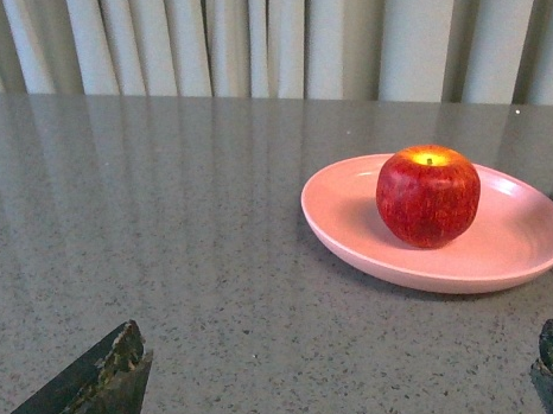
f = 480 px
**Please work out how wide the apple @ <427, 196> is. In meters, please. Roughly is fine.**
roughly 0.07 meters

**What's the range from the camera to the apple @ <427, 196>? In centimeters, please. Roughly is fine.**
The apple @ <427, 196> sits about 31 centimeters away.

